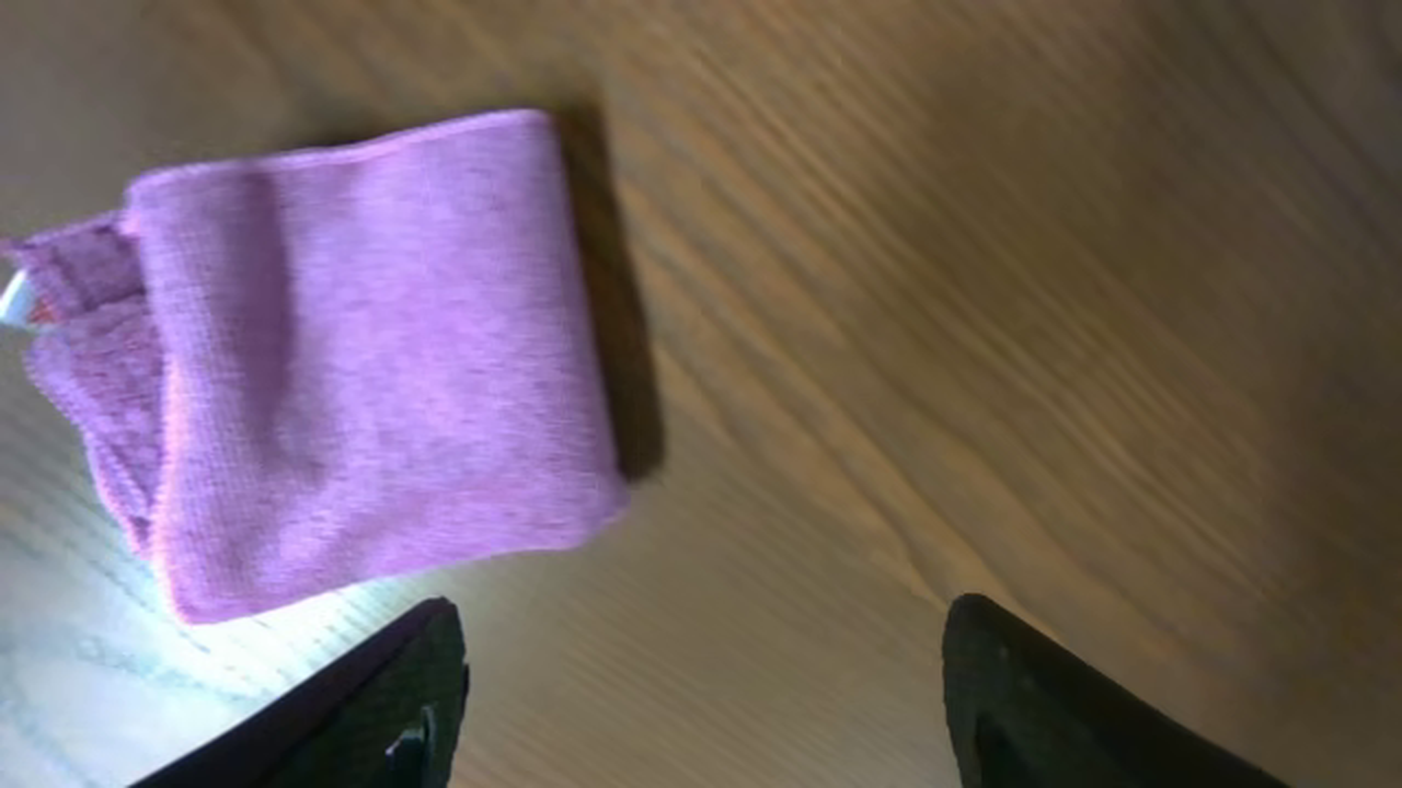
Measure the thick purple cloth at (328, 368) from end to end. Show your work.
True size ≈ 14.8 cm
Endpoints: (70, 419), (588, 317)
Apparent size = √((588 - 70)² + (419 - 317)²) = 528 px
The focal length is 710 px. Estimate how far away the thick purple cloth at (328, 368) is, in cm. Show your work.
Distance = focal length × true size / apparent size = 710 × 14.8 / 528 = 19.9 cm
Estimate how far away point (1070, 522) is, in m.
0.260
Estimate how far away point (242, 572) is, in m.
0.194
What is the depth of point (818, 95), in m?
0.222
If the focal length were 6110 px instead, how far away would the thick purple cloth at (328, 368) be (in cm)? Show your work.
Distance = focal length × true size / apparent size = 6110 × 14.8 / 528 = 171.3 cm
